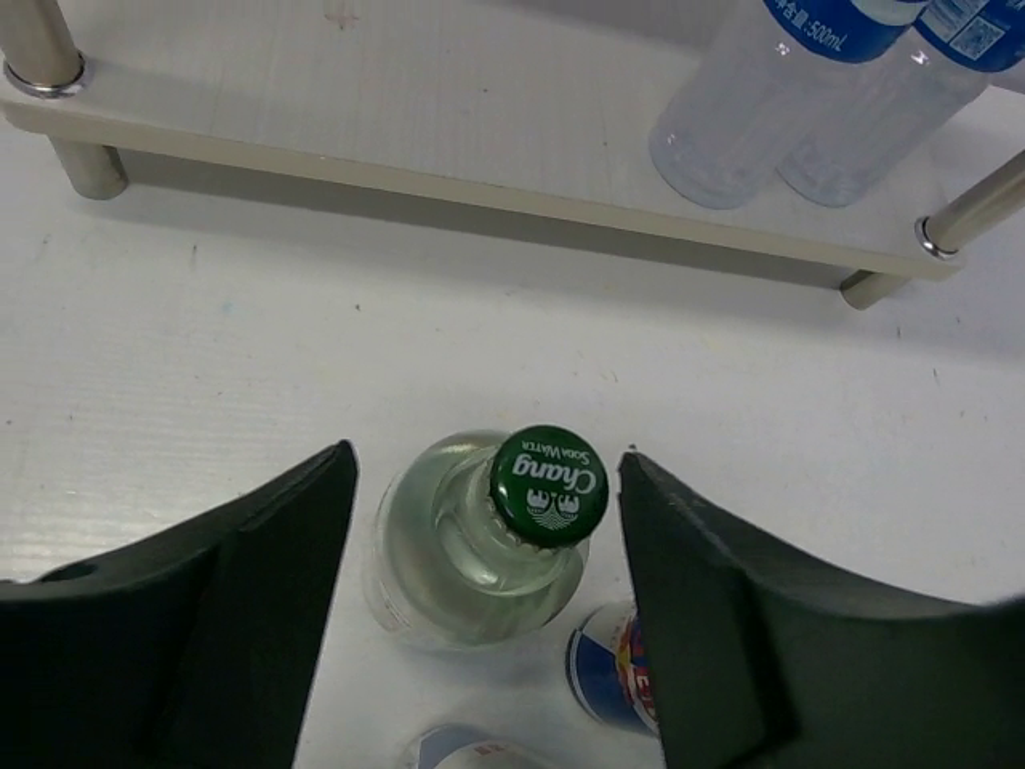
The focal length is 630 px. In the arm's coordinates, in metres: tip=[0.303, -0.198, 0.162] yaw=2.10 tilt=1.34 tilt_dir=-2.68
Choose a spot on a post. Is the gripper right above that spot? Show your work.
Post: pixel (44, 64)
Where the gripper would land: (485, 463)
Offset right in the picture ≈ -0.165 m
Offset up in the picture ≈ 0.169 m
Picture right, in the arm's axes = (cos(yaw), sin(yaw)) = (cos(2.10), sin(2.10)) = (-0.505, 0.863)
Picture up, in the arm's axes = (-sin(yaw), cos(yaw)) = (-0.863, -0.505)
Move = offset right × picture right + offset up × picture up = -0.165 × (-0.505, 0.863) + 0.169 × (-0.863, -0.505) = (-0.063, -0.228) m
New position = tip + move = (0.303, -0.198) + (-0.063, -0.228) = (0.240, -0.426) m
Length of the move = √((-0.063)² + (-0.228)²) = 0.237 m
Lined up (within 0.02 m)? 0.237 ≥ 0.02, so no
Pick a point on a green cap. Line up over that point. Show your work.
Green cap: pixel (550, 481)
Where the gripper would land: (485, 463)
Offset right in the picture ≈ 0.010 m
Offset up in the picture ≈ -0.008 m
Picture right, in the arm's axes = (cos(yaw), sin(yaw)) = (cos(2.10), sin(2.10)) = (-0.505, 0.863)
Picture up, in the arm's axes = (-sin(yaw), cos(yaw)) = (-0.863, -0.505)
Move = offset right × picture right + offset up × picture up = 0.010 × (-0.505, 0.863) + (-0.008) × (-0.863, -0.505) = (0.002, 0.013) m
New position = tip + move = (0.303, -0.198) + (0.002, 0.013) = (0.305, -0.185) m
Length of the move = √(0.002² + 0.013²) = 0.013 m
Already lined up (within 0.02 m)? 0.013 < 0.02, so yes
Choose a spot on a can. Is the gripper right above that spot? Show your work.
Can: pixel (606, 660)
Where the gripper would land: (485, 463)
Offset right in the picture ≈ 0.078 m
Offset up in the picture ≈ -0.039 m
Picture right, in the arm's axes = (cos(yaw), sin(yaw)) = (cos(2.10), sin(2.10)) = (-0.505, 0.863)
Picture up, in the arm's axes = (-sin(yaw), cos(yaw)) = (-0.863, -0.505)
Move = offset right × picture right + offset up × picture up = 0.078 × (-0.505, 0.863) + (-0.039) × (-0.863, -0.505) = (-0.006, 0.087) m
New position = tip + move = (0.303, -0.198) + (-0.006, 0.087) = (0.297, -0.111) m
Length of the move = √((-0.006)² + 0.087²) = 0.087 m
Lined up (within 0.02 m)? 0.087 ≥ 0.02, so no
